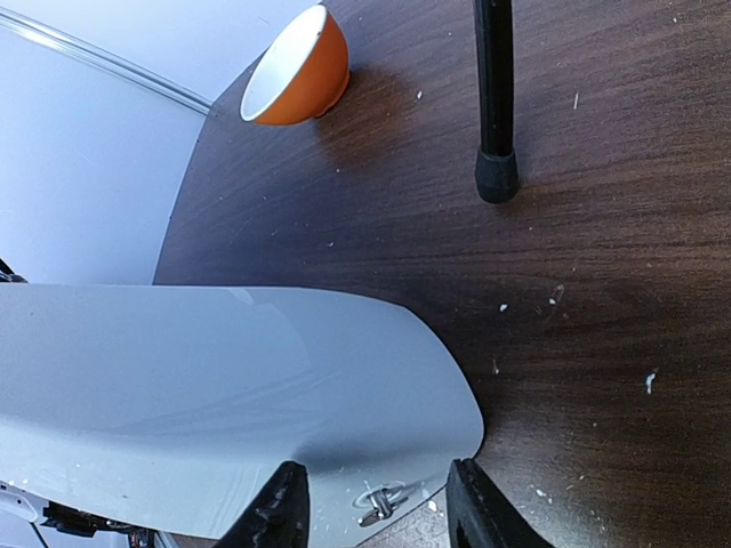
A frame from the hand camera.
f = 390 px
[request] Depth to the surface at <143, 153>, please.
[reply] about 67.2 cm
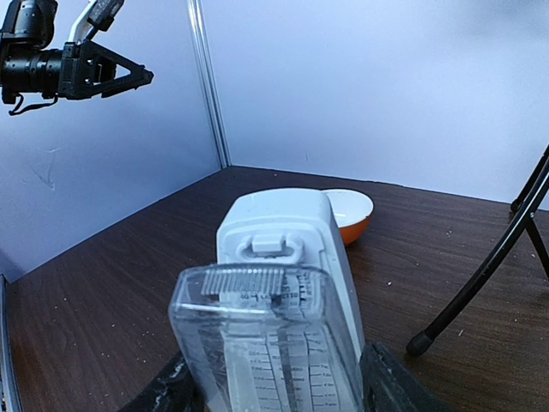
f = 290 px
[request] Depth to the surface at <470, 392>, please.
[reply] about 17.3 cm
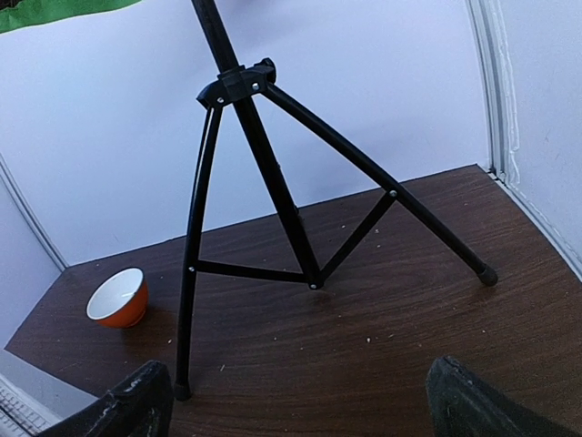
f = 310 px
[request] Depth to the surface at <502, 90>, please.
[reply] about 40.0 cm
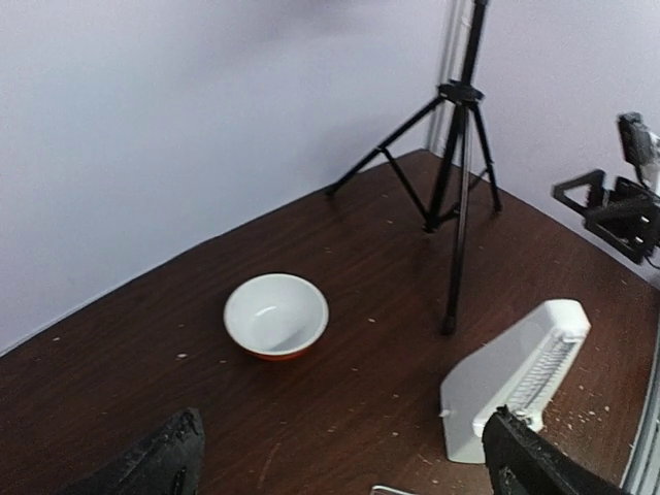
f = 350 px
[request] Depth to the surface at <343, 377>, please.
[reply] about 39.2 cm
